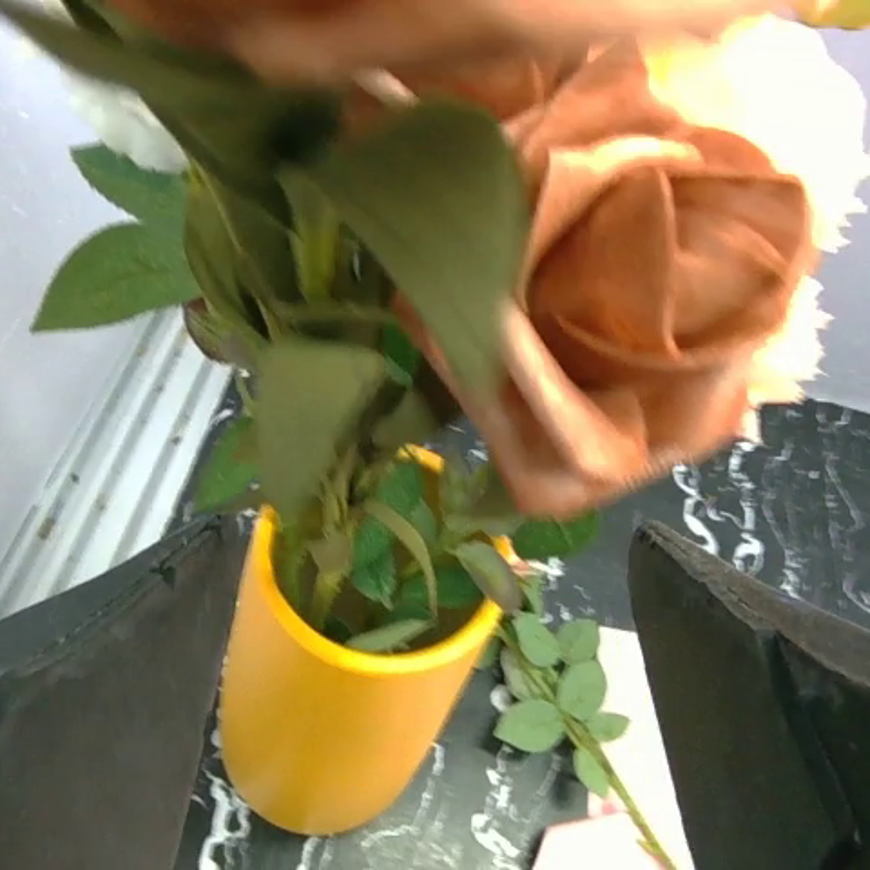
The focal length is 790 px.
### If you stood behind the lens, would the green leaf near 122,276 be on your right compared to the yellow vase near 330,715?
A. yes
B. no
B. no

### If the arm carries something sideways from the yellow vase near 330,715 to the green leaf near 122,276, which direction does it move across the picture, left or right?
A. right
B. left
B. left

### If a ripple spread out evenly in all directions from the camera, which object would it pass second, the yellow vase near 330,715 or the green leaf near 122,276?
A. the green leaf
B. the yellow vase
B. the yellow vase

